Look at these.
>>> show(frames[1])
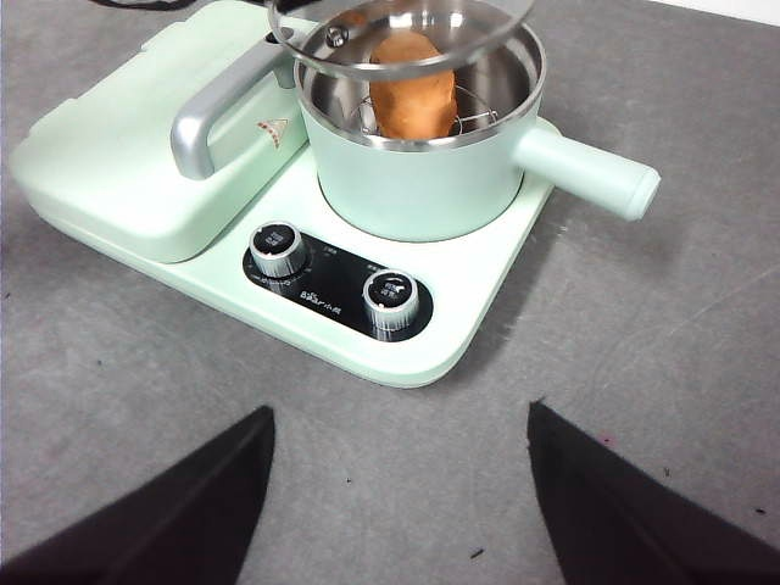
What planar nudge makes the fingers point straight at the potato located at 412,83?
0.3 inches right and 2.7 inches up
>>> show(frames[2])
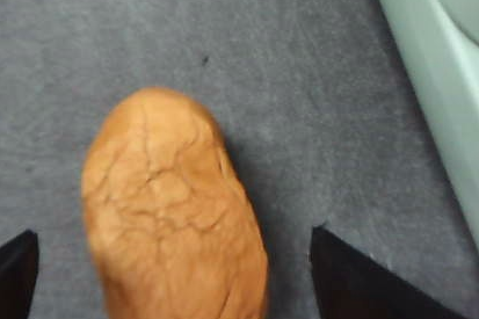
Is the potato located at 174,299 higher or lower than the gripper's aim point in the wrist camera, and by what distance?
0.9 inches down
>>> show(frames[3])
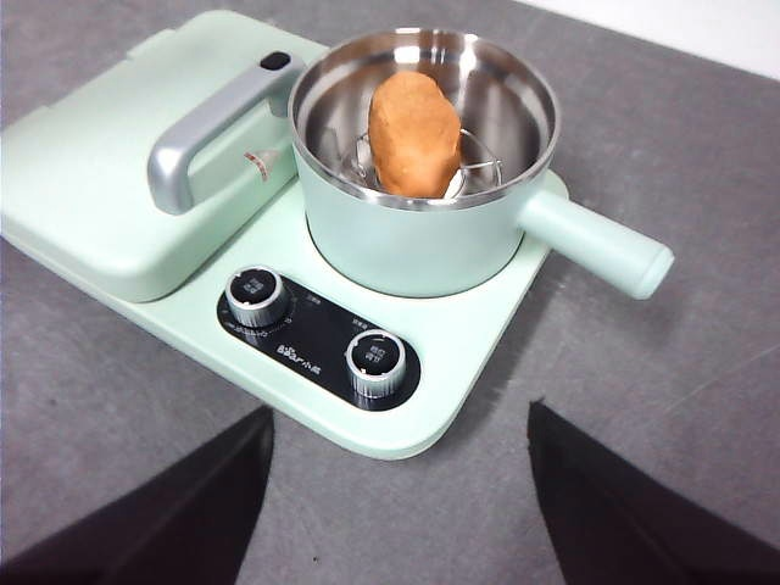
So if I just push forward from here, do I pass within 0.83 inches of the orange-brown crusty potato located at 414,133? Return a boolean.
false
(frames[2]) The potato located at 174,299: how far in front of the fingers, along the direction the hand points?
0.3 inches
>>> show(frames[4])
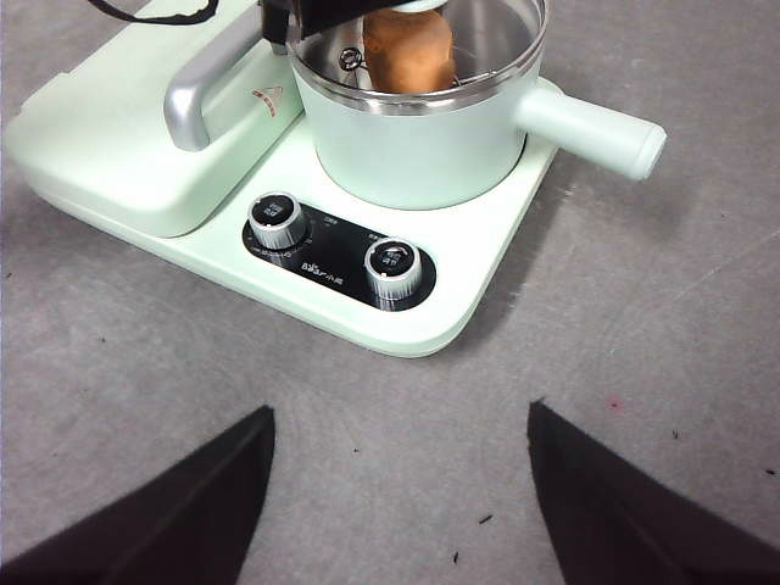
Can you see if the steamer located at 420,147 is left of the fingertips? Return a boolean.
false
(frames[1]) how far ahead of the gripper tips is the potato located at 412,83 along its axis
9.9 inches
